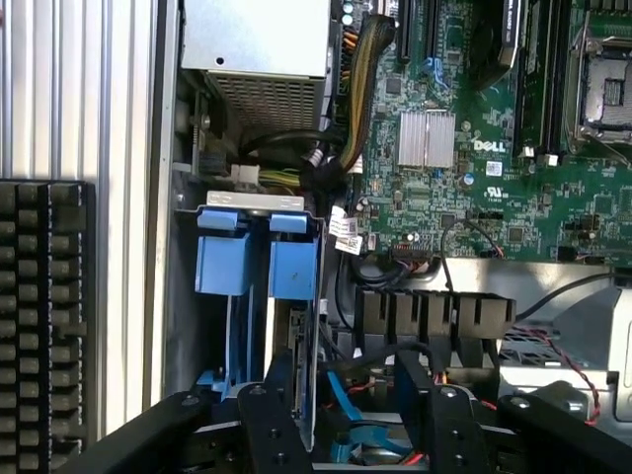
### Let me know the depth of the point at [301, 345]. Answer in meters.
0.187 meters

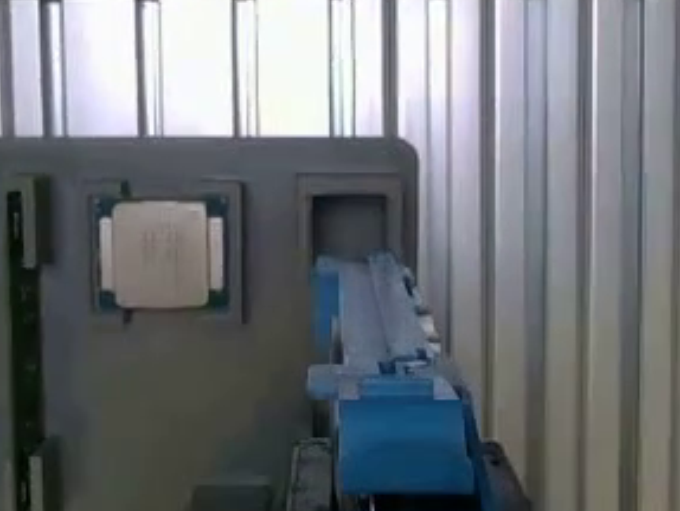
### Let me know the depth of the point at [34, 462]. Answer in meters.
0.373 meters

